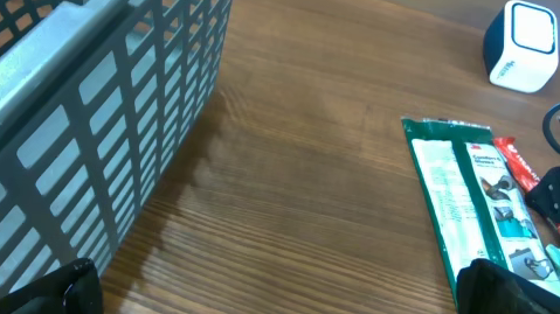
From the jaws, how far left or right is the basket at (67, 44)?
3.0 inches left
You're trying to reach the green packet. Move left or right?
right
distance from camera to the basket?
5.2 inches
How far in front of the tool tip does the green packet sit along the tool axis, ignoring sideways offset?
10.8 inches
